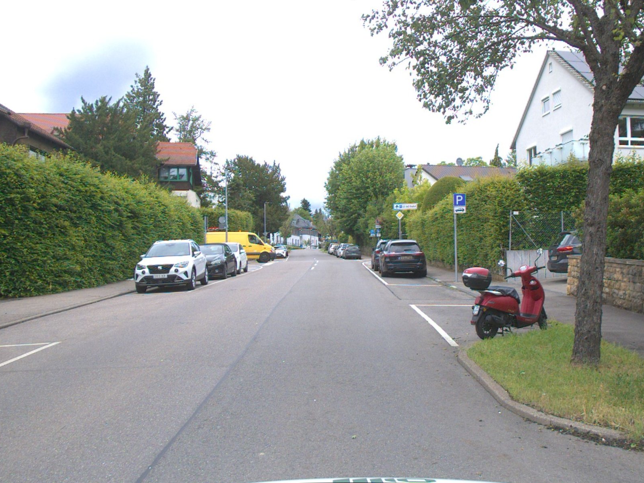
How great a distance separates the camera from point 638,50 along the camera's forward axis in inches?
265

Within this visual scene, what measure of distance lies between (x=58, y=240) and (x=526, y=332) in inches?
600

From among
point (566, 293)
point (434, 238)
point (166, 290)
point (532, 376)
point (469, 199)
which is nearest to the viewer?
point (532, 376)

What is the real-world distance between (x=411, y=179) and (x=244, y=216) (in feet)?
75.4

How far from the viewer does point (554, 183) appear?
2227 centimetres

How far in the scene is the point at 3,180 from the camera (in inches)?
724

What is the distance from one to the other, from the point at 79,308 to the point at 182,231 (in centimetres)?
1935

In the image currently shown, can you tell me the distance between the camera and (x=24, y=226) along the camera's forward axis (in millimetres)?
18452

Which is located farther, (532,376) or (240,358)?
(240,358)

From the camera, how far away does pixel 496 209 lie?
2182cm

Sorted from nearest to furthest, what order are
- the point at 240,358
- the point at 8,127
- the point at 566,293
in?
the point at 240,358 < the point at 566,293 < the point at 8,127

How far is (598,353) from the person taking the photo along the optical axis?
7.06 metres

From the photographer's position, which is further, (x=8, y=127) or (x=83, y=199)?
(x=8, y=127)

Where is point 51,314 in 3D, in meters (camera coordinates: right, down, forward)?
(-5.96, 1.53, 14.63)

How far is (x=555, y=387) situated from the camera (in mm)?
6325

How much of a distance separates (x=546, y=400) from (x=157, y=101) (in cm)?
7958

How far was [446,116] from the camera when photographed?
30.3 feet

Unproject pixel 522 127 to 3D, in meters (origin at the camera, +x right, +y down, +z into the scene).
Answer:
(14.10, -7.67, 45.12)

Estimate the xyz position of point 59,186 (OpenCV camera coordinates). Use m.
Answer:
(-8.17, -1.63, 20.60)

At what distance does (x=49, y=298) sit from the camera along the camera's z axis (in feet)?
60.3

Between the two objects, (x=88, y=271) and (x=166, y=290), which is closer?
(x=166, y=290)

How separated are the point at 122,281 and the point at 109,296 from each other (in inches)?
267

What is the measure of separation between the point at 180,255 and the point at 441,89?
12.4m
